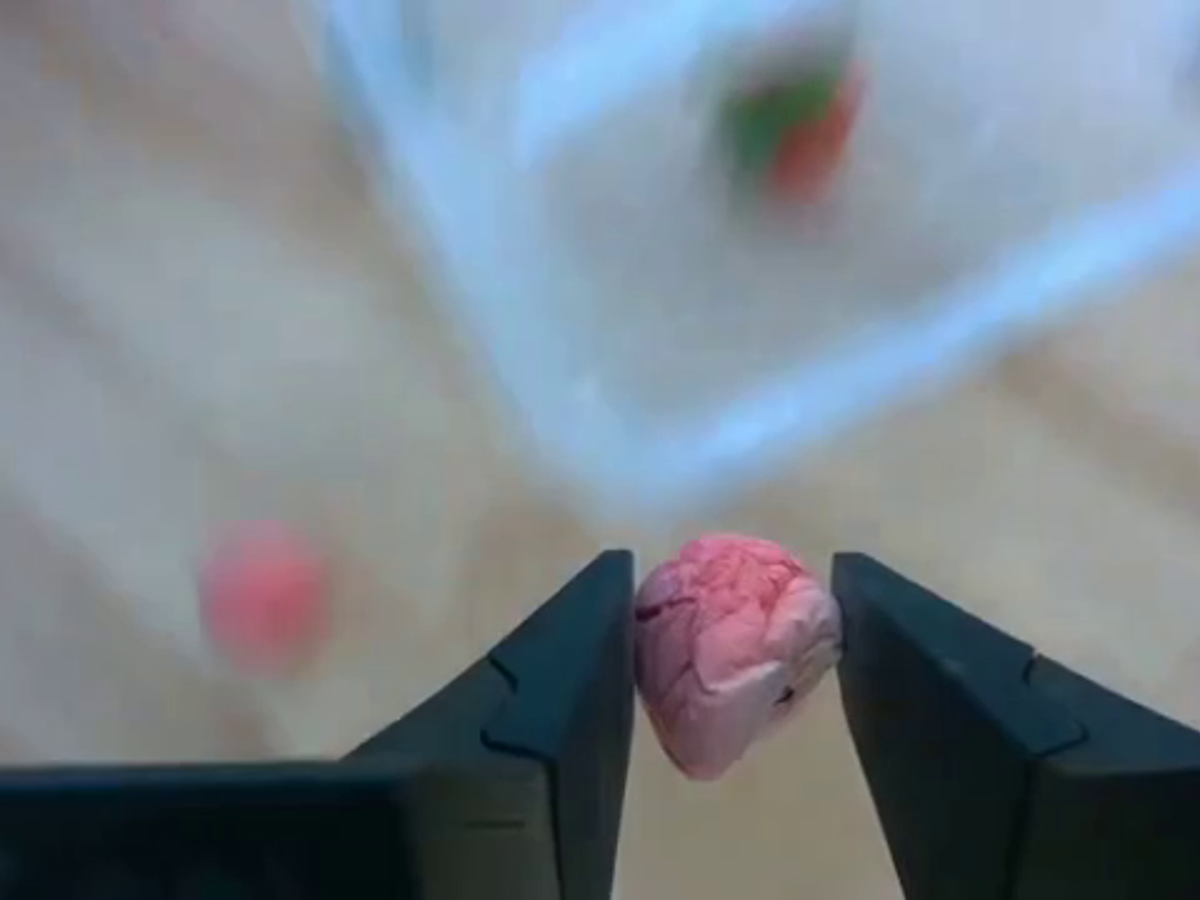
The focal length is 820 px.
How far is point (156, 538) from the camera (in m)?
0.214
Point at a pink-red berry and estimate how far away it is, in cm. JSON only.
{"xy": [733, 653], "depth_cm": 9.1}
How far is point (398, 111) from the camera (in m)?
0.237
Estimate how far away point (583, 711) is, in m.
0.065
